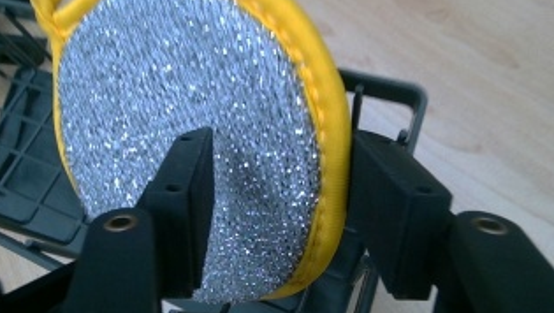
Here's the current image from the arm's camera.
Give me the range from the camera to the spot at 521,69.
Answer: The depth is 23.2 cm.
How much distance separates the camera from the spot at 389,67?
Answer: About 24.3 cm from the camera.
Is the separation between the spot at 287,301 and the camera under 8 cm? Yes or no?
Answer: no
